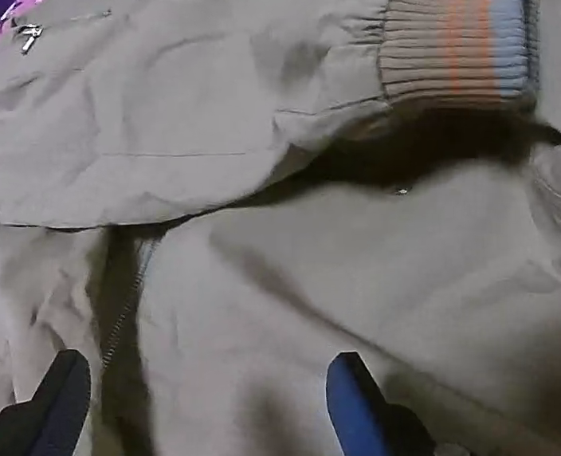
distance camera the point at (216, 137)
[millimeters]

207 millimeters

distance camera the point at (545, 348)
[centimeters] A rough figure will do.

16 centimeters

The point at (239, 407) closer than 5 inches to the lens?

No

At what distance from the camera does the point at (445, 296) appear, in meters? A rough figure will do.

0.18 meters

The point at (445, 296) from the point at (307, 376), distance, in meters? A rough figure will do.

0.06 meters

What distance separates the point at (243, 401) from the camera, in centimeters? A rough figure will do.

18 centimeters

